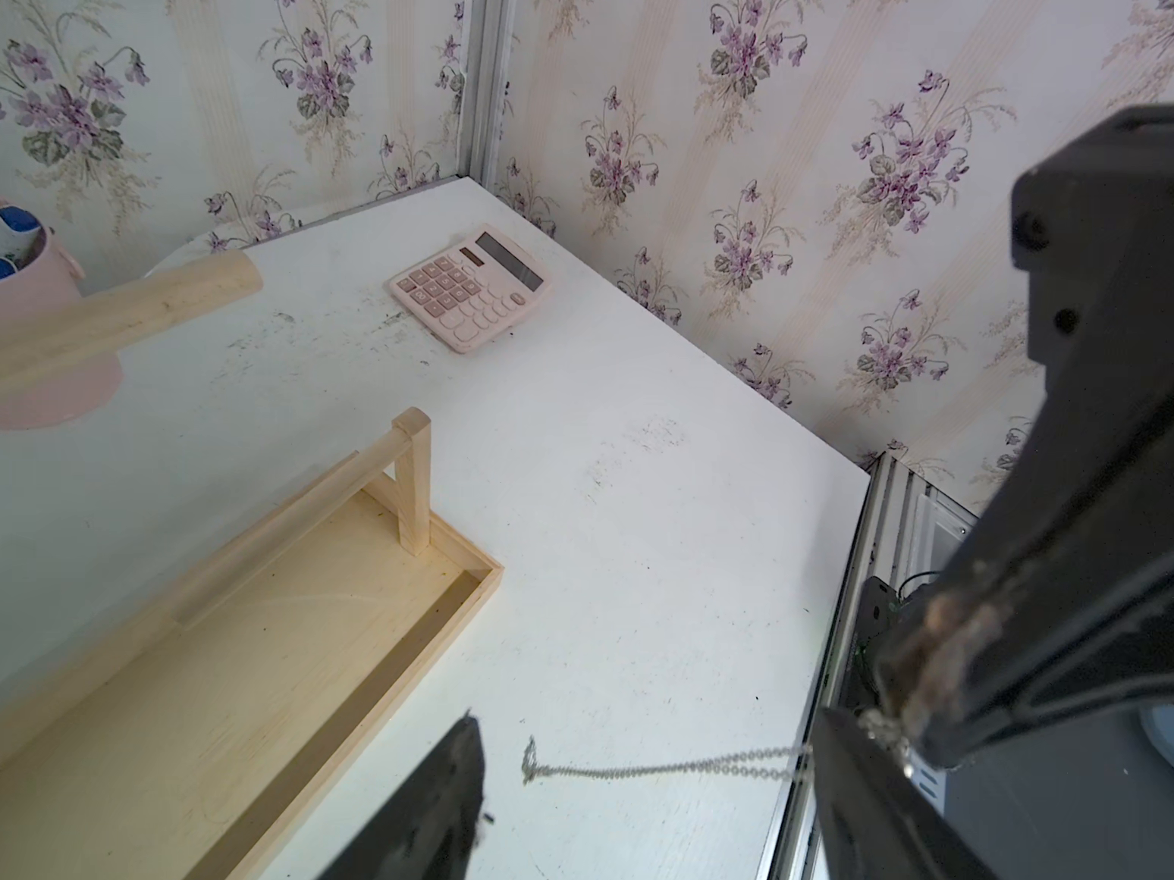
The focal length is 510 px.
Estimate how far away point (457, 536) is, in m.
0.40
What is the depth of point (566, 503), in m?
0.49
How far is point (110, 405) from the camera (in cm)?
39.4
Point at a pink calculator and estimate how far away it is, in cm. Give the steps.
Location: (478, 286)
Endpoints: (420, 320), (529, 256)
Size in the image = sqrt((529 - 420)**2 + (320 - 256)**2) = 126 px
Physical size ~ 15.1 cm
Depth = focal length * physical size / size in the image = 510 * 15.1 / 126 = 61.1 cm
